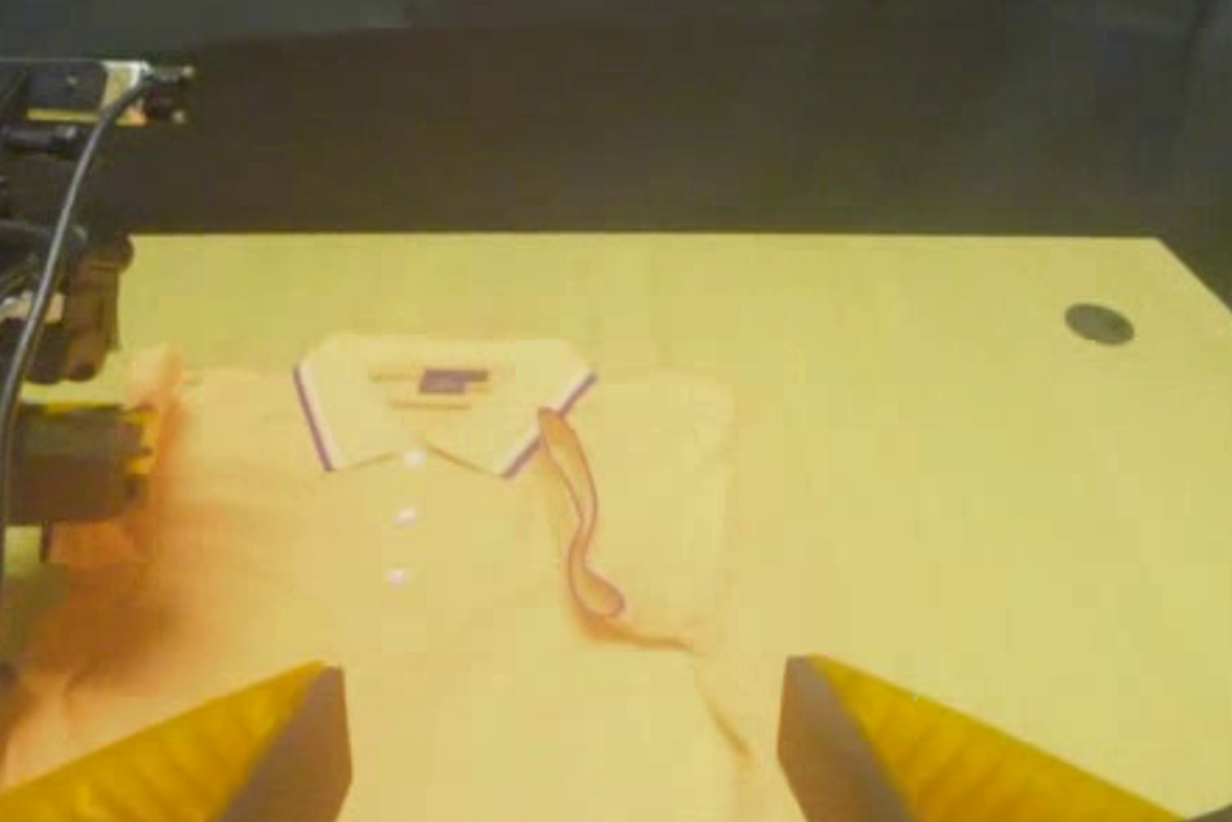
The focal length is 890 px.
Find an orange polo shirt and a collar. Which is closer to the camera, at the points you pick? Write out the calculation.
Orange polo shirt: pixel (441, 505), depth ≈ 43.5 cm
Collar: pixel (441, 394), depth ≈ 51.0 cm
Depths: 43.5 < 51.0
Answer: orange polo shirt
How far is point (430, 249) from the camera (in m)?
0.69
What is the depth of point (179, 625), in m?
0.36
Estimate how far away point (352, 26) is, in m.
0.63
